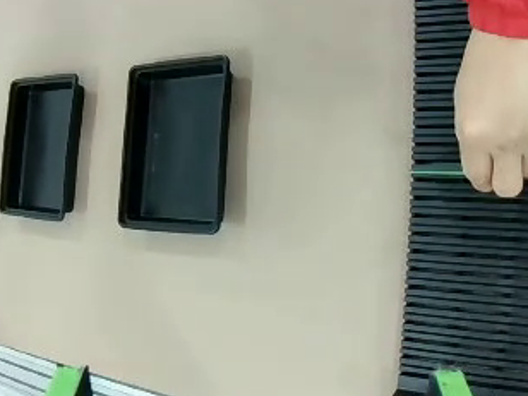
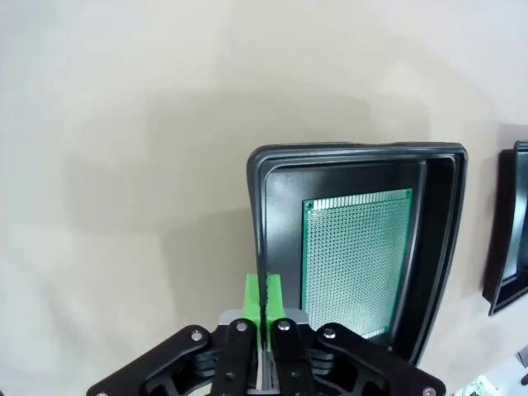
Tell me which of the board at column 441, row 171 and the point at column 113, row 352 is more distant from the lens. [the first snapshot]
Of the board at column 441, row 171 and the point at column 113, row 352, the camera is farther from the point at column 113, row 352.
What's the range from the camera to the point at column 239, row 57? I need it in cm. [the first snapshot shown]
The point at column 239, row 57 lies at roughly 66.0 cm from the camera.
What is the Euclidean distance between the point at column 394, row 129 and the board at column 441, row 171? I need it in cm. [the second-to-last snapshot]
From the point at column 394, row 129 to the board at column 441, row 171 it is 7.1 cm.
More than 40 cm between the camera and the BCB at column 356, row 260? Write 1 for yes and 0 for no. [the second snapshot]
0
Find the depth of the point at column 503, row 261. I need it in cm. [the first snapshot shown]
The point at column 503, row 261 has a depth from the camera of 49.1 cm.
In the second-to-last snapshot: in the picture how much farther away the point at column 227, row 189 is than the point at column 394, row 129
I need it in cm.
The range offset of the point at column 227, row 189 beyond the point at column 394, row 129 is 9.1 cm.
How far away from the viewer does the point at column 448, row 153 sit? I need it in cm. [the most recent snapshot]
The distance between the camera and the point at column 448, row 153 comes out to 13.8 cm.
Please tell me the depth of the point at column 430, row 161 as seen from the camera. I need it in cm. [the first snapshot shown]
The distance from the camera to the point at column 430, row 161 is 53.0 cm.
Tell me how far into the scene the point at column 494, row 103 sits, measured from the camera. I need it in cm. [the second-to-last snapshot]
The point at column 494, row 103 has a depth from the camera of 39.3 cm.
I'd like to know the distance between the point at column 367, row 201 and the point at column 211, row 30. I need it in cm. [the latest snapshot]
The real-world distance between the point at column 367, row 201 and the point at column 211, row 30 is approximately 14.5 cm.
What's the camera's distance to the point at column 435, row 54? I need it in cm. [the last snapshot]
Looking through the camera, the point at column 435, row 54 is about 19.6 cm away.
